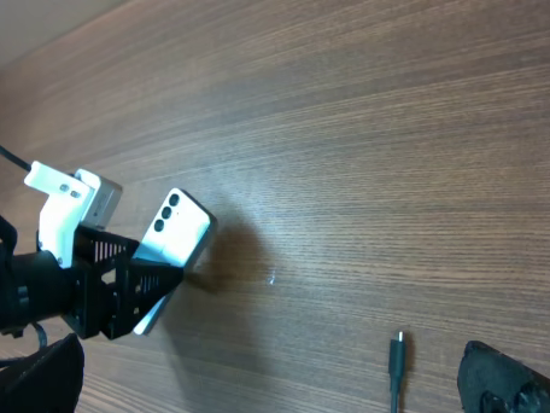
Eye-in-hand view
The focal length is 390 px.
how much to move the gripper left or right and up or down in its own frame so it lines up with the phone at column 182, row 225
It's 8.1 cm left and 8.2 cm down in the gripper's frame.
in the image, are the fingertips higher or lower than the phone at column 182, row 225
The fingertips are lower in the image.
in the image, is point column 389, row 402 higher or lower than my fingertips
In the image, point column 389, row 402 appears lower than the fingertips.
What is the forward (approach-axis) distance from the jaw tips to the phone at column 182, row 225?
24.4 cm along the approach axis.
